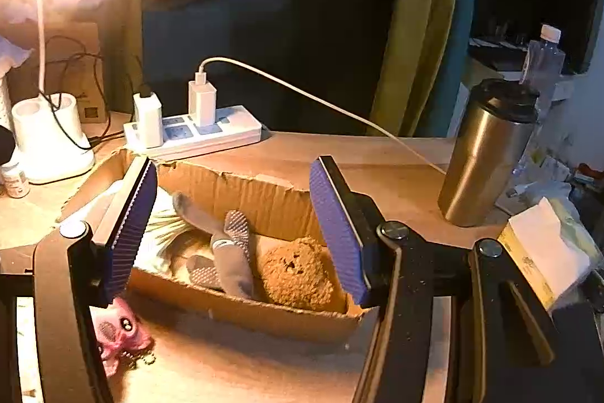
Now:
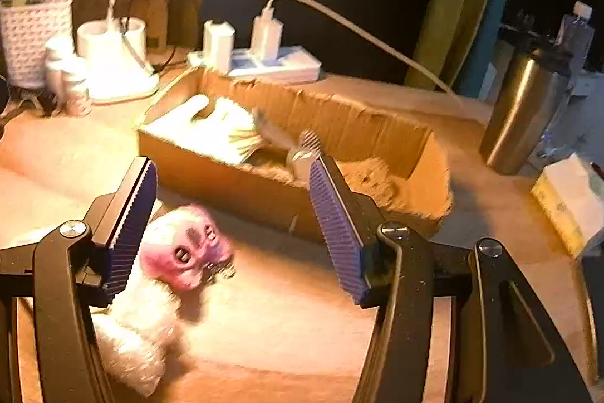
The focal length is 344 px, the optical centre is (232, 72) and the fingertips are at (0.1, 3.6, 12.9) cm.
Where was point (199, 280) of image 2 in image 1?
[116, 368]
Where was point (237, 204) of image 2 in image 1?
[154, 298]
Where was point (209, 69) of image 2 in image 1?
[131, 152]
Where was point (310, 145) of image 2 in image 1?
[236, 227]
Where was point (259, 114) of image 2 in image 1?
[180, 199]
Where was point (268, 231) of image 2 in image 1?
[190, 316]
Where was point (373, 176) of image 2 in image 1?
[298, 261]
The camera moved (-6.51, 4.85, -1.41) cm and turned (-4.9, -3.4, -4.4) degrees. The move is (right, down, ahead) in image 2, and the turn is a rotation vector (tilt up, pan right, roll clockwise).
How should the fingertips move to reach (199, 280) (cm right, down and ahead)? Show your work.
Match in image 1: (116, 368)
Lens distortion: too large to triangulate
Depth by eye: about 19.9 cm
Right of the camera: about -2.2 cm
Down from the camera: about 13.9 cm
From the fingertips = (right, down, depth) - fingertips = (-2.2, 13.9, 19.9) - (0.1, 3.6, 12.9) = (-2.3, 10.3, 7.0) cm
Is that point where the fingertips would close? no
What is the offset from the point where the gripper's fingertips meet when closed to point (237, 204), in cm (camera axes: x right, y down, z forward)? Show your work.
Match in image 1: (154, 298)
Lens distortion: too large to triangulate
Depth by eye: about 26.4 cm
Right of the camera: about 0.4 cm
Down from the camera: about 10.7 cm
From the fingertips = (right, down, depth) - fingertips = (0.4, 10.7, 26.4) - (0.1, 3.6, 12.9) = (0.3, 7.1, 13.5) cm
Is that point where the fingertips would close? no
